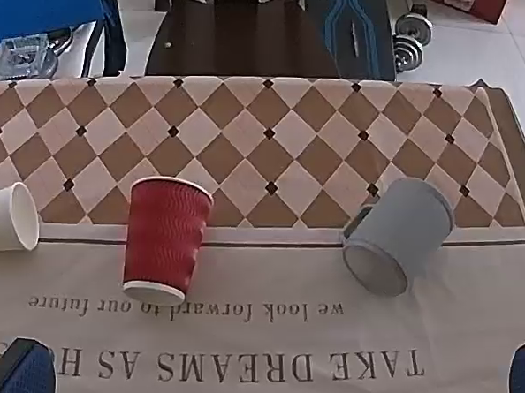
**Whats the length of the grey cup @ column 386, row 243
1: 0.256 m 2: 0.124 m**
2: 0.124 m

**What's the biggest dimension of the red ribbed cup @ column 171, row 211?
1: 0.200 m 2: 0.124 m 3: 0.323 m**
2: 0.124 m

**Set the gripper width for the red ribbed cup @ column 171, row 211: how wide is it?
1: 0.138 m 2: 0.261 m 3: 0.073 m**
3: 0.073 m

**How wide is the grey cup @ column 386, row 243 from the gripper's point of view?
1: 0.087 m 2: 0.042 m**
1: 0.087 m

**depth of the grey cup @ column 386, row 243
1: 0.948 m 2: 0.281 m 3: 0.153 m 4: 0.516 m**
4: 0.516 m

